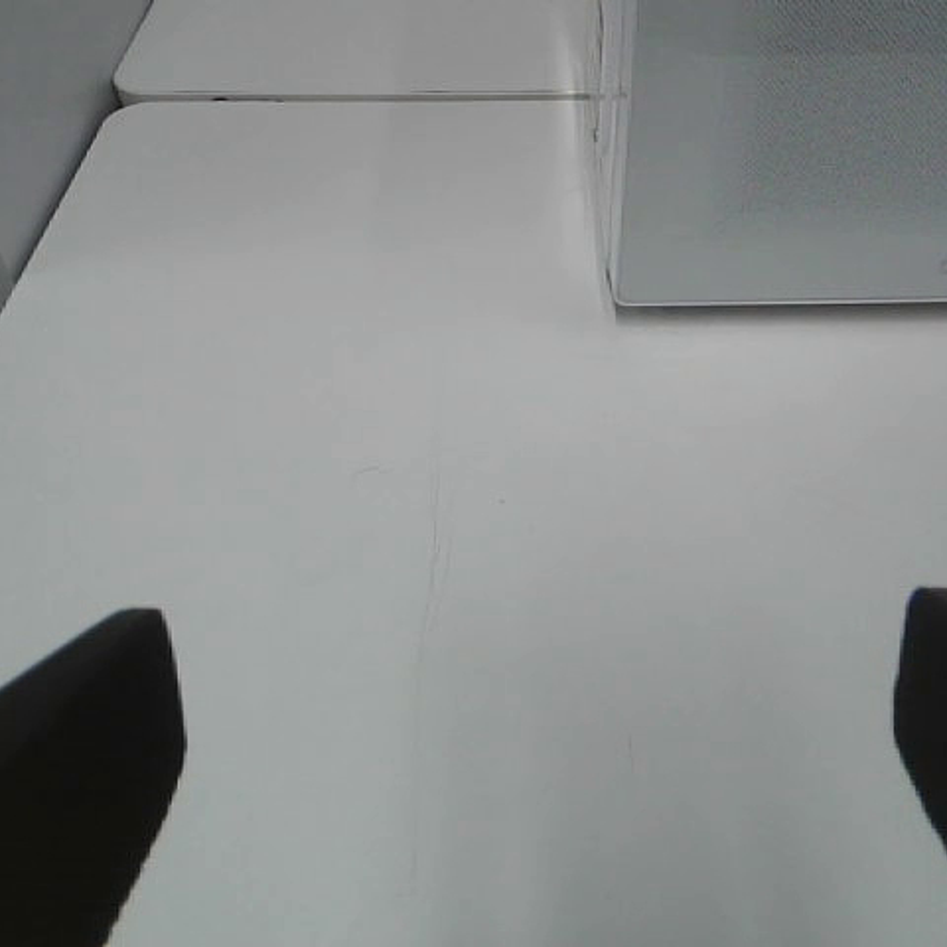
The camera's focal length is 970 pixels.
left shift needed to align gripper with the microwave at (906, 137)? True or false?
False
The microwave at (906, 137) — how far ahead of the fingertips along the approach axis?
Around 0.347 m
